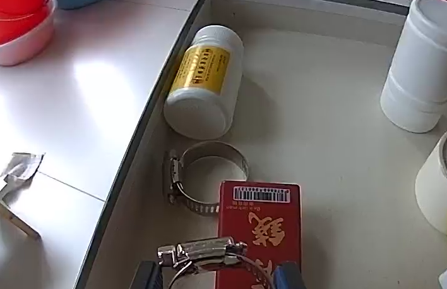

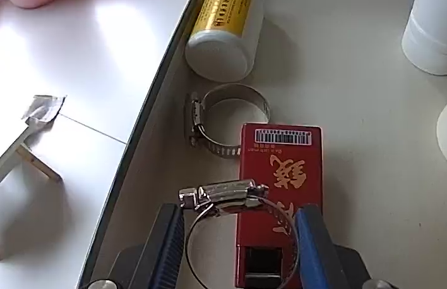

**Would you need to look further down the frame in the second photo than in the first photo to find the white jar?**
No.

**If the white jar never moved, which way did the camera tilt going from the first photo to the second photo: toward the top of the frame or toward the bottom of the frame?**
Toward the bottom of the frame.

